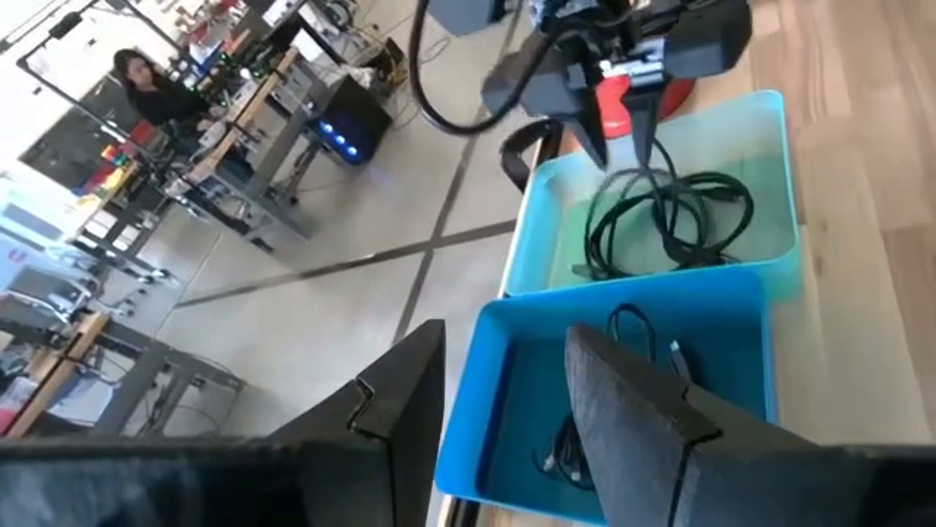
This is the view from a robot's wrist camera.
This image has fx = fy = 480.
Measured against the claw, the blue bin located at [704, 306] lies right.
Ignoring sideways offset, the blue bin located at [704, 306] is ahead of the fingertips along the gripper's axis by 0.253m.
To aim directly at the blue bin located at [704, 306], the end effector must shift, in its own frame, down.
